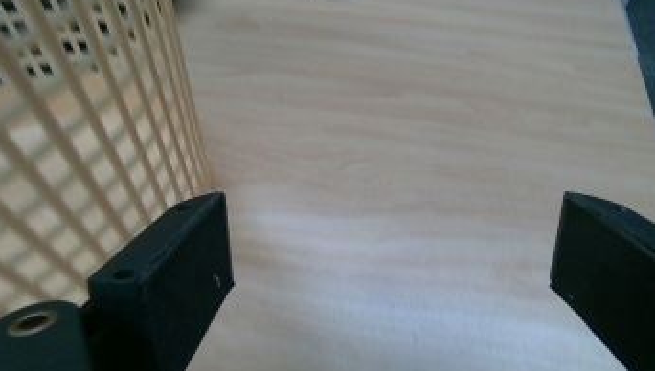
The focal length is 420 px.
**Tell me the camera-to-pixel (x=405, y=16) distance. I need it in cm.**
Pixel (x=405, y=16) sits about 34.8 cm away.

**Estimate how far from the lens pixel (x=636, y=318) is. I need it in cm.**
Looks like 6.6 cm.

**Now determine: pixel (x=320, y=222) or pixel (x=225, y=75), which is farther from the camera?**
Pixel (x=225, y=75), by depth.

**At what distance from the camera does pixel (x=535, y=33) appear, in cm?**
Somewhere near 31.7 cm.

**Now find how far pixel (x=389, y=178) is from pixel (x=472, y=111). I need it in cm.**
Straight line: 7.9 cm.

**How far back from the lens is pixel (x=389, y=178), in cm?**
The depth is 23.1 cm.

